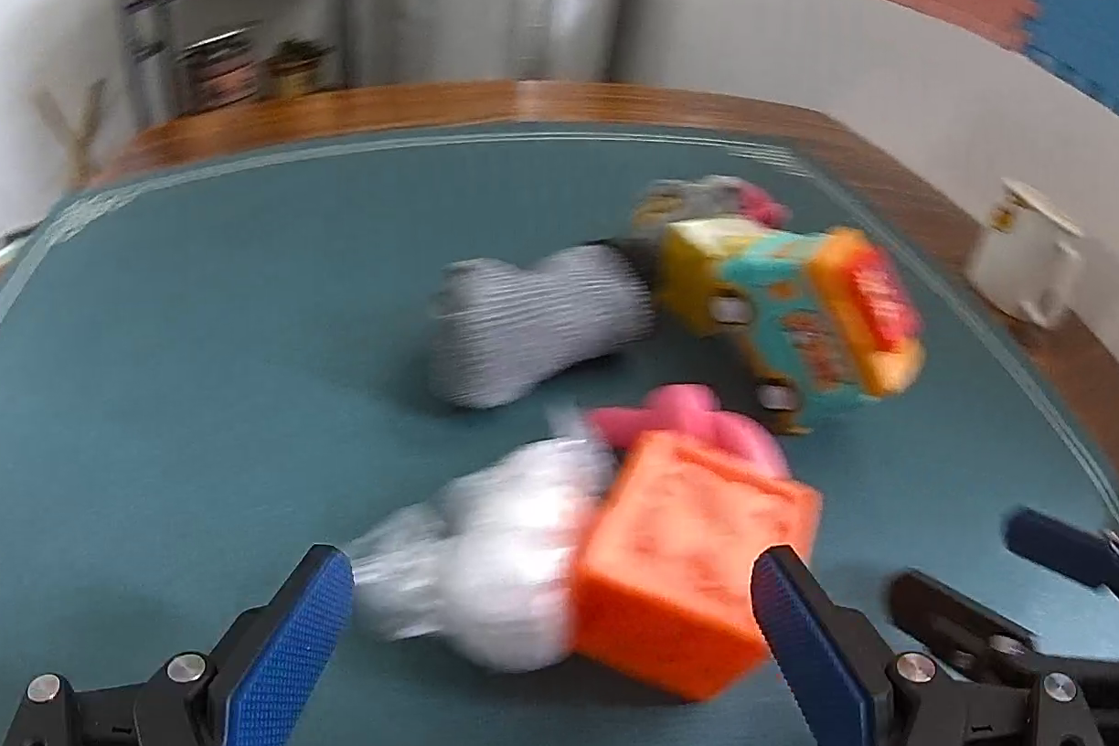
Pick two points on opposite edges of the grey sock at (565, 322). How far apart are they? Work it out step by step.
Physical size: about 9.2 cm
Edge pixels: (432, 340), (652, 311)
Size in the image = sqrt((652 - 432)^2 + (340 - 311)^2) = 222 px
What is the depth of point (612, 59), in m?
1.333
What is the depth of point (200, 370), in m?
0.228
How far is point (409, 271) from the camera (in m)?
0.292
